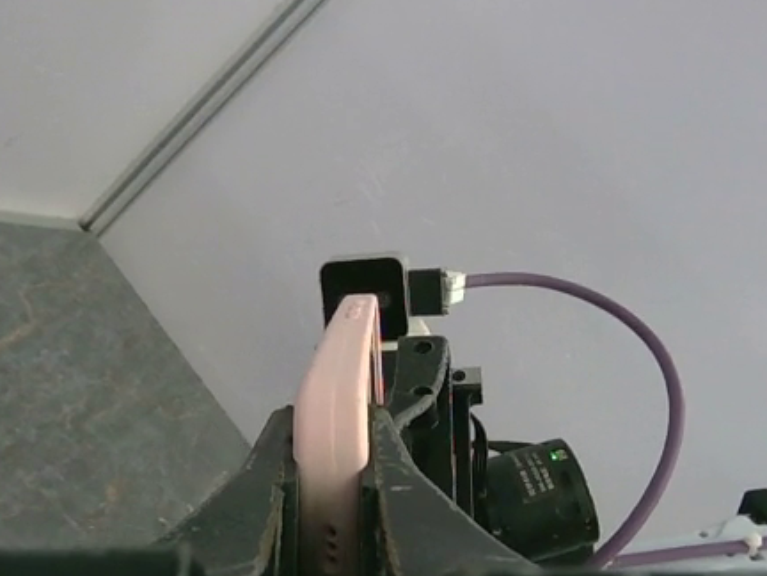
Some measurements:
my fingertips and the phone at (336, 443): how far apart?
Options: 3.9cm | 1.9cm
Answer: 3.9cm
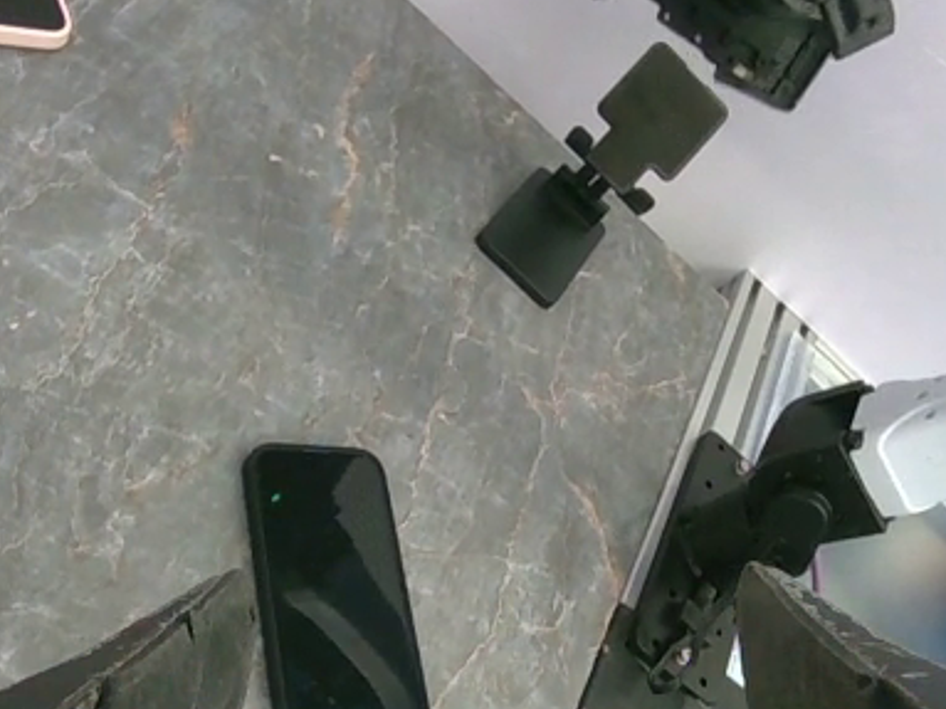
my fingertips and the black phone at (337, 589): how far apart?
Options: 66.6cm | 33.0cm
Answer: 33.0cm
